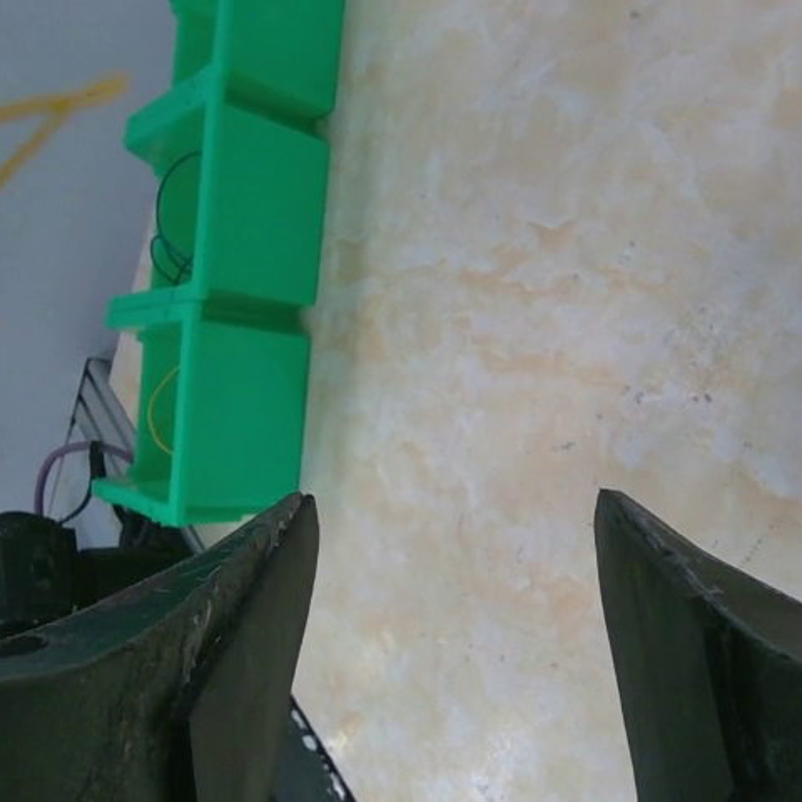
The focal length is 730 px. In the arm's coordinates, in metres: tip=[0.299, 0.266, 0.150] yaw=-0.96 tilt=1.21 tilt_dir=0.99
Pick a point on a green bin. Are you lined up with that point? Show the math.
Green bin: at (234, 219)
Spot straight below the gripper: (742, 519)
Offset right in the image ≈ -0.247 m
Offset up in the image ≈ 0.167 m
Image right, in the arm's axes = (cos(yaw), sin(yaw)) = (cos(-0.96), sin(-0.96)) = (0.574, -0.819)
Image up, in the arm's axes = (-sin(yaw), cos(yaw)) = (0.819, 0.574)
Move = offset right × image right + offset up × image up = -0.247 × (0.574, -0.819) + 0.167 × (0.819, 0.574) = (-0.005, 0.298) m
New position = tip + move = (0.299, 0.266) + (-0.005, 0.298) = (0.294, 0.564) m
Distance to move = √((-0.005)² + 0.298²) = 0.298 m
Lined up (within 0.02 m)? 0.298 ≥ 0.02, so no
